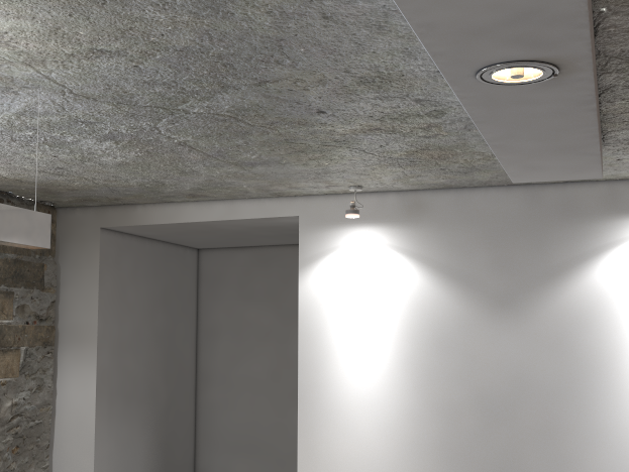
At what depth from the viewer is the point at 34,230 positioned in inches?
111

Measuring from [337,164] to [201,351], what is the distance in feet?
9.57

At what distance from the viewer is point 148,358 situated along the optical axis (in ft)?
19.7

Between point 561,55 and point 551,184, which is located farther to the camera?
point 551,184

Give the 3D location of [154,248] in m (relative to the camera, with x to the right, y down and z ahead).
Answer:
(-1.09, 0.09, 6.13)

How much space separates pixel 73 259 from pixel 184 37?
336 cm

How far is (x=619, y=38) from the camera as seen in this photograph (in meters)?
2.43

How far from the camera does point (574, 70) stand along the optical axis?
2249mm

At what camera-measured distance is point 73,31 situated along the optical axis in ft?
7.82

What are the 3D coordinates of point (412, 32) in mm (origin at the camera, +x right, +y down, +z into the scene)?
(259, -538, 2385)

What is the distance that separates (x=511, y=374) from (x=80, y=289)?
2.63 m

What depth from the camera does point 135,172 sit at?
4410mm

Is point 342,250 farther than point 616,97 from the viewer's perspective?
Yes

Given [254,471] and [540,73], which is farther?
[254,471]

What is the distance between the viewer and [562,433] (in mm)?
4495

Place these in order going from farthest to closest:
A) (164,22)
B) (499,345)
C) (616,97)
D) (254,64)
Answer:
(499,345), (616,97), (254,64), (164,22)

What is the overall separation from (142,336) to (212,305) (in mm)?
853

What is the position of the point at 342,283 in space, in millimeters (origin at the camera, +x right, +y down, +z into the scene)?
(156, 266, 4947)

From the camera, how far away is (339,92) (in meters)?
2.96

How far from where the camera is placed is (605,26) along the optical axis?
234 cm

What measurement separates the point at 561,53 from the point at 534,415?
2.82 metres

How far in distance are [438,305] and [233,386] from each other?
2.31 metres

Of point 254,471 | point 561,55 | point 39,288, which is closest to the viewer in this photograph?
point 561,55
